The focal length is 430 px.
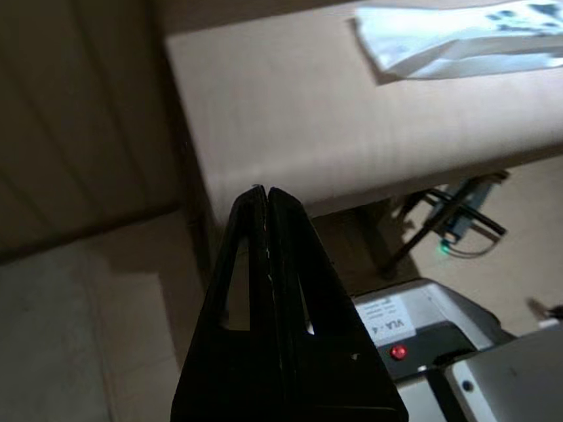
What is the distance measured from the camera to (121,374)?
1.011m

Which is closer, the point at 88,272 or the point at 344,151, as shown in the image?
the point at 344,151

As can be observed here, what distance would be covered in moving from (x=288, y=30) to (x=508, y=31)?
23.2 centimetres

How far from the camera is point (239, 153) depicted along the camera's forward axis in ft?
1.255

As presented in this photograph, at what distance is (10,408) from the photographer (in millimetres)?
946

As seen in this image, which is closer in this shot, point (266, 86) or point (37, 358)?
point (266, 86)

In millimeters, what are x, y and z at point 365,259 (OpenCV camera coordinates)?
(218, 129, 1148)

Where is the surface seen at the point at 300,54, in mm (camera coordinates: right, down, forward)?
(18, -158, 433)

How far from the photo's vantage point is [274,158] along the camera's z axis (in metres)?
0.388

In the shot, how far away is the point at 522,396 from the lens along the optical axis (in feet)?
1.432

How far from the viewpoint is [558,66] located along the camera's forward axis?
45.6cm

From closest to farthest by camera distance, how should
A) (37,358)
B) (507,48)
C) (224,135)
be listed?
1. (224,135)
2. (507,48)
3. (37,358)

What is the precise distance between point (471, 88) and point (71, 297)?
3.301ft

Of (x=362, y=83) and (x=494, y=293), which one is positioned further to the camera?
(x=494, y=293)

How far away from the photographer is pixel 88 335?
102.5cm

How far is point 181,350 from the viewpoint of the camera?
3.439 ft

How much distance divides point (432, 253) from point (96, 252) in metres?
0.895

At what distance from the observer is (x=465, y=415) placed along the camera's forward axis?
0.433m

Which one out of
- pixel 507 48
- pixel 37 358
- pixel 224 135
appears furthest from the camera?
pixel 37 358

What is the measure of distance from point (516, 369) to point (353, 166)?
0.265 m

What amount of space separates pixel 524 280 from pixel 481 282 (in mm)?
114

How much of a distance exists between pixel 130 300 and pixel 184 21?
81.3 centimetres

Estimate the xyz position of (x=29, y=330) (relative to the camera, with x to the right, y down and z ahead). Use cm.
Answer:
(-64.7, 30.8, 100.3)
